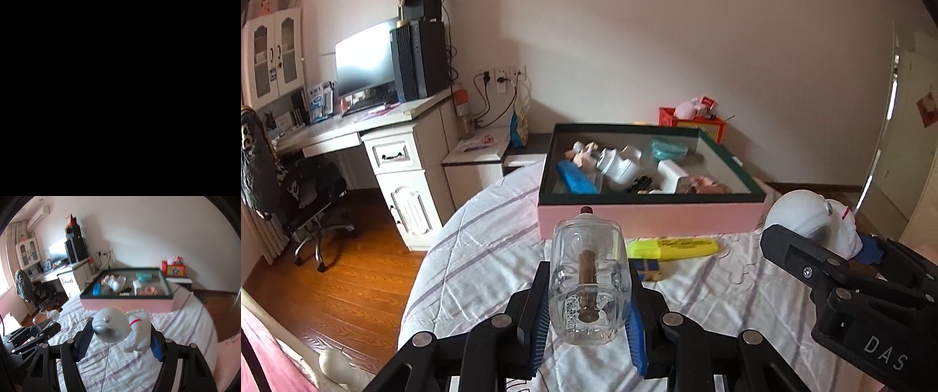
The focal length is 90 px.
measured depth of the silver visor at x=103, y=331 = 8.8 centimeters
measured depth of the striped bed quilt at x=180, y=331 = 17.5 centimeters
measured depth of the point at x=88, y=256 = 130.5 centimeters
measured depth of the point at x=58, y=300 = 178.4 centimeters
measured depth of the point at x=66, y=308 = 32.0 centimeters
